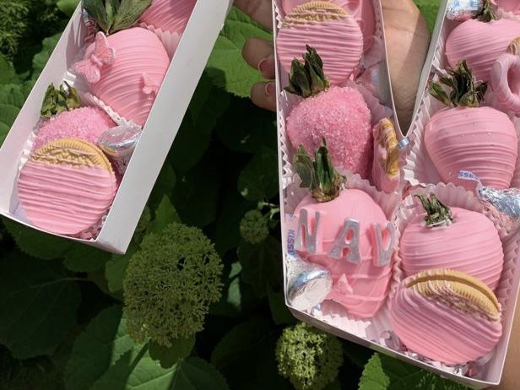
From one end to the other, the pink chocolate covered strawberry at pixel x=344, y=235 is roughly 85 millimetres.
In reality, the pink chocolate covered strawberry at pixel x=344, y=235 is 44 millimetres wide.
